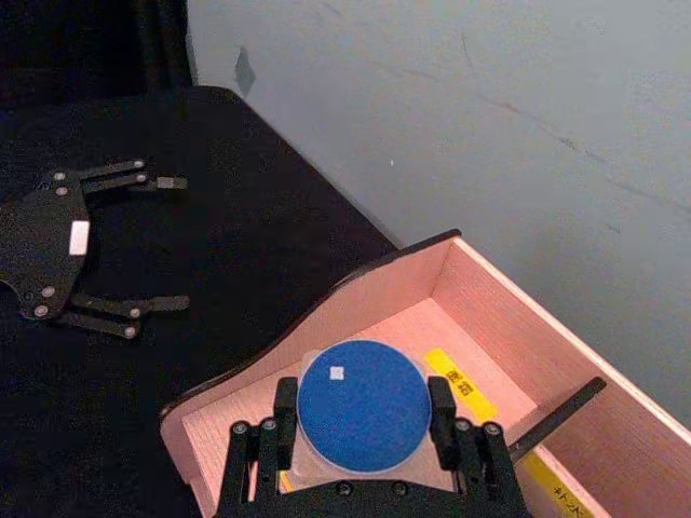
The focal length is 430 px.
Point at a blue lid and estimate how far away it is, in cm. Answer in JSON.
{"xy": [363, 396], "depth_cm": 15.1}
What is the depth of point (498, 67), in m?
0.294
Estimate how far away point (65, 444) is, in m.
0.275
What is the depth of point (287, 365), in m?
0.240
